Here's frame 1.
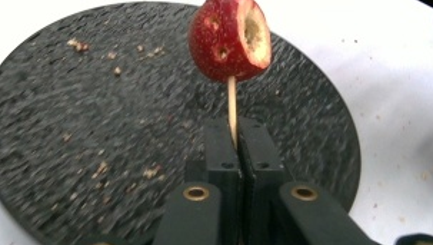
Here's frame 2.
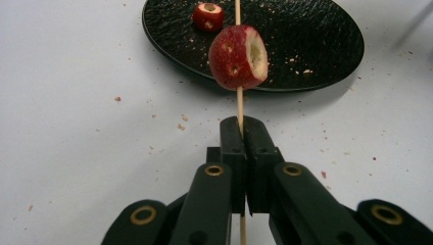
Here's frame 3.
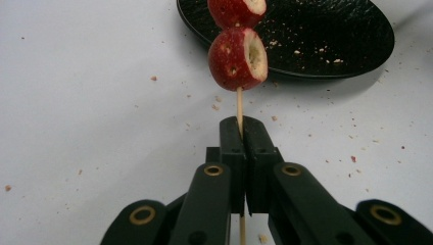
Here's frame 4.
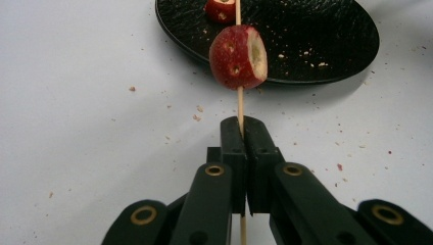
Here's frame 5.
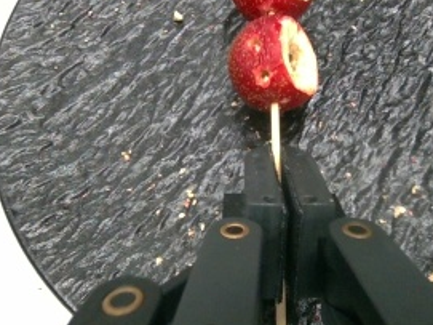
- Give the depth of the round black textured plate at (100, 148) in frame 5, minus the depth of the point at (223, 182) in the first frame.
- 39 millimetres.
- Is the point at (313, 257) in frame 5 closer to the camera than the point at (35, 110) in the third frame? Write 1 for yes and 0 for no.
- 1
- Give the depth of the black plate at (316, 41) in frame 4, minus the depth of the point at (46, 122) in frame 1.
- 51 millimetres.
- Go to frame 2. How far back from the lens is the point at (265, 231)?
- 120 millimetres.
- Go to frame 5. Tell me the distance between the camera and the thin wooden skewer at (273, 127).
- 96 millimetres.
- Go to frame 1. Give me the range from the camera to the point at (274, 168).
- 78 millimetres.
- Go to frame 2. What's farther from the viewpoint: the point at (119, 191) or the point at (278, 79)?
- The point at (278, 79).
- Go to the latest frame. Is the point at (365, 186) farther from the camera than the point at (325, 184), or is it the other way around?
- The point at (365, 186).
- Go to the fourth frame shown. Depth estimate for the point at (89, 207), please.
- 117 millimetres.
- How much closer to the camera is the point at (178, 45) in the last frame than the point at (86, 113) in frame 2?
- 23 millimetres.
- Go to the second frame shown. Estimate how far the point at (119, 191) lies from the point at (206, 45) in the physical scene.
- 138 millimetres.
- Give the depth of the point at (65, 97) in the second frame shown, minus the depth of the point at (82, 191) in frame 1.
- 28 millimetres.
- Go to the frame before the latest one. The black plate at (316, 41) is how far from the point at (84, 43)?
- 209 millimetres.
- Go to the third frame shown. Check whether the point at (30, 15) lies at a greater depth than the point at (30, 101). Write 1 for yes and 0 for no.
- 1
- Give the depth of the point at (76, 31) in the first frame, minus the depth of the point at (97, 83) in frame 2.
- 30 millimetres.
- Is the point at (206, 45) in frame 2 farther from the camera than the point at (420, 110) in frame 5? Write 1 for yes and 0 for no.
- 1
